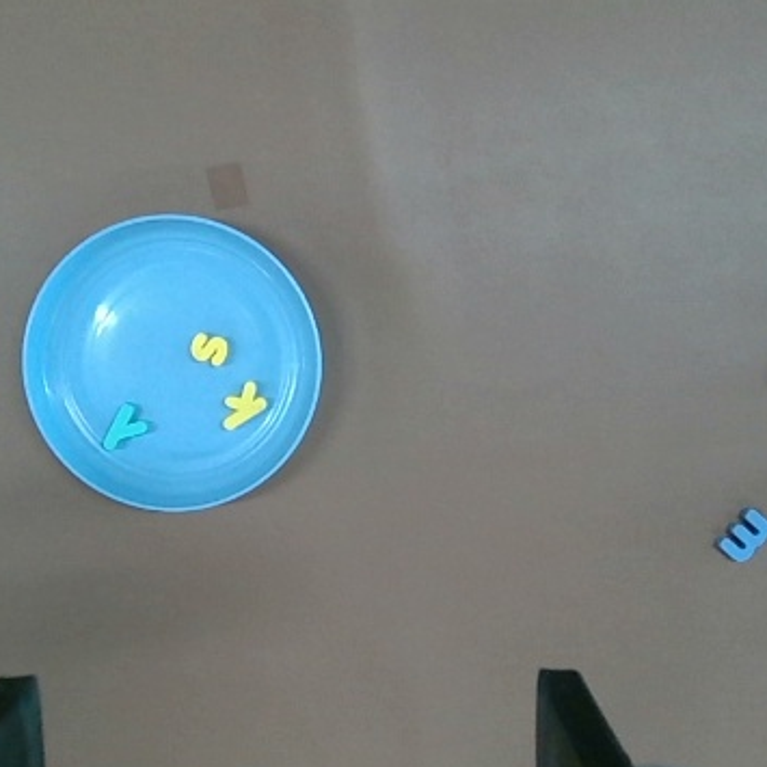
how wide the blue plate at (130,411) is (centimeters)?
That'd be about 19.6 cm.

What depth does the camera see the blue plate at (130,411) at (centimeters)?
57.2 cm.

